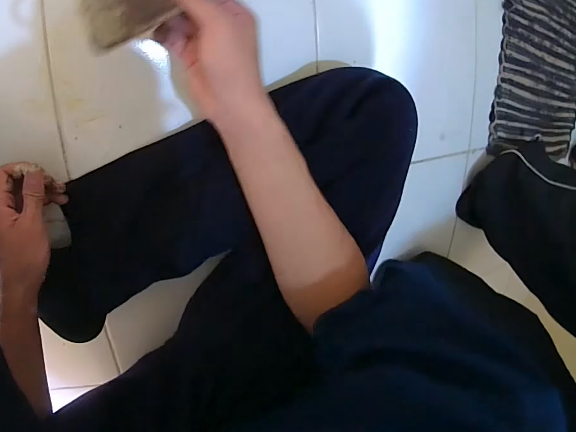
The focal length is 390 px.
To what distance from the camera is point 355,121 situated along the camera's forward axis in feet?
1.168

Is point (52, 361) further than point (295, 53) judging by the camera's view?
Yes

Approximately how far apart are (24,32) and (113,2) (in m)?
0.132

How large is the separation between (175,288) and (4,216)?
25.6 centimetres

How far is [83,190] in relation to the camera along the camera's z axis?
373 mm

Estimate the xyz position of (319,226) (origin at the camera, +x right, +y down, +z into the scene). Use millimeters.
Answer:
(27, 9, 333)

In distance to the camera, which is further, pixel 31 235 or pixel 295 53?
pixel 295 53

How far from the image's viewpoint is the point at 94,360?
1.894ft

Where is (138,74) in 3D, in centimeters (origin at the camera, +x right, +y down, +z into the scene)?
(-15.0, -14.4, 36.0)

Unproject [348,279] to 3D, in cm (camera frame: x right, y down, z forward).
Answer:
(5.7, 5.8, 35.4)

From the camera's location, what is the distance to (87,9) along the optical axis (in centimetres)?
23.9

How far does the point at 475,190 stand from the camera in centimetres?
63.3

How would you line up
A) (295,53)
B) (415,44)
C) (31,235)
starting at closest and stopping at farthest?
1. (31,235)
2. (295,53)
3. (415,44)

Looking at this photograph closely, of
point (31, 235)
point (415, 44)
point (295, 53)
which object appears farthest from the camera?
point (415, 44)

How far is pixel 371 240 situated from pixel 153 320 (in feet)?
1.019

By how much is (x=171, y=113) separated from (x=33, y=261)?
0.206 m

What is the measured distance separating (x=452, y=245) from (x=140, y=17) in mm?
642

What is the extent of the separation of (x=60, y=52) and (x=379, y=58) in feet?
1.253

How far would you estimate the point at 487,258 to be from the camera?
0.621 m

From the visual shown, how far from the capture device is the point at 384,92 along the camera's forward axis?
1.197ft

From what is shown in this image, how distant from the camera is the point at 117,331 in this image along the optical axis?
498 millimetres

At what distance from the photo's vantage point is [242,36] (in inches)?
10.68
